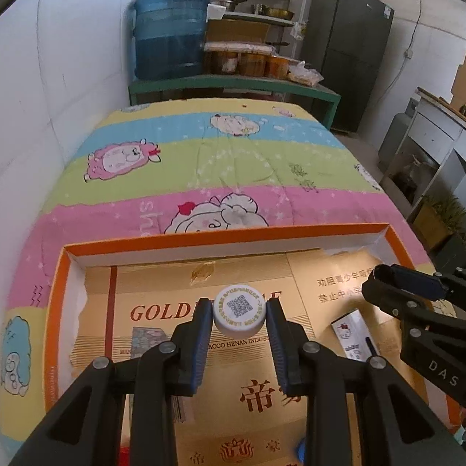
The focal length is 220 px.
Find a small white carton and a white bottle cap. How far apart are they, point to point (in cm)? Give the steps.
Small white carton: pixel (353, 332), depth ≈ 12.9 cm
White bottle cap: pixel (240, 314), depth ≈ 11.5 cm
Offset in the image plane ≈ 8.0 cm
Depth offset = 12.9 - 11.5 = 1.4 cm
Distance = sqrt(offset in the image plane^2 + depth offset^2) = sqrt(8.0^2 + 1.4^2) = 8.1 cm
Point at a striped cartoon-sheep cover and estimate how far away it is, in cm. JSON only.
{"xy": [213, 167], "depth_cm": 26.7}
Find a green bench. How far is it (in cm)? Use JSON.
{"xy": [235, 83], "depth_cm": 63.1}
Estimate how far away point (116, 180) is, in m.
0.239
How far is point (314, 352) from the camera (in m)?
0.070
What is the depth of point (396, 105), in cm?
128.4
